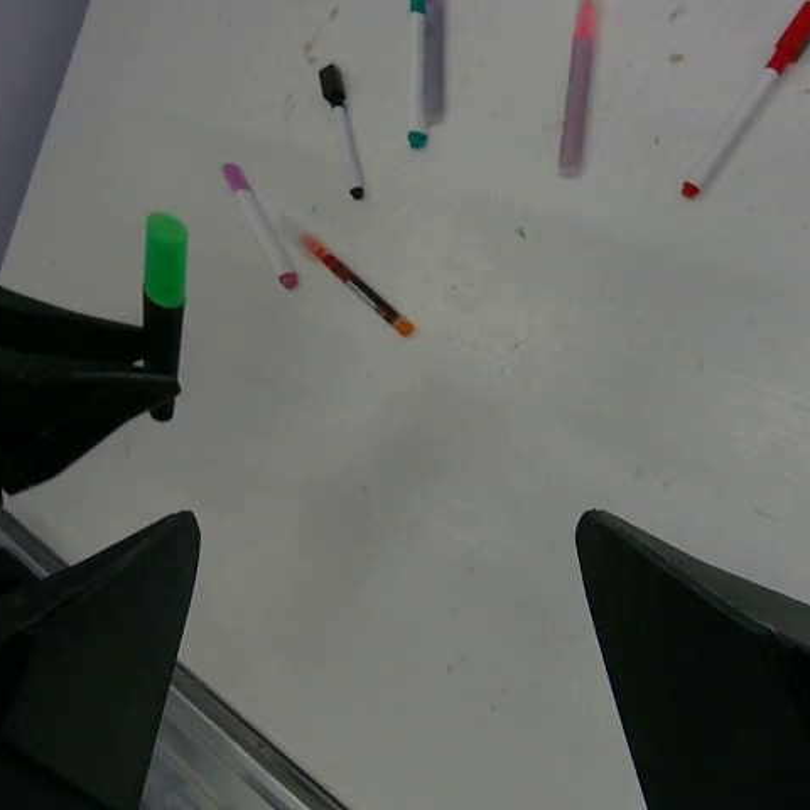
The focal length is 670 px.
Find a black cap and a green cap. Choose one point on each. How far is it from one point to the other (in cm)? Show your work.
Black cap: pixel (333, 85), depth ≈ 46.7 cm
Green cap: pixel (167, 237), depth ≈ 27.6 cm
Offset across the image ≈ 16.8 cm
Depth offset = 46.7 - 27.6 = 19.1 cm
Total distance = √(offset across the image² + depth offset²) = √(16.8² + 19.1²) = 25.4 cm
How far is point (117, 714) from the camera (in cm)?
10.3
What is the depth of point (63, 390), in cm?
27.6
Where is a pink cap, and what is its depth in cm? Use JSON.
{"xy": [232, 169], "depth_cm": 51.5}
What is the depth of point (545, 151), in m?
0.399
